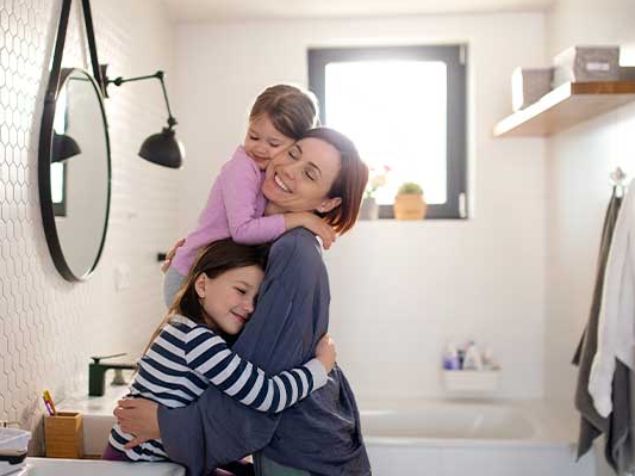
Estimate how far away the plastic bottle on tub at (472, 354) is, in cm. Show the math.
Opposite edges: (472, 341), (472, 370)
Real size ≈ 14.4 cm
Apparent size = 370 - 341 = 29 px
Focal length ≈ 800 px
Depth = focal length * real size / apparent size = 800 * 14.4 / 29 = 397.2 cm
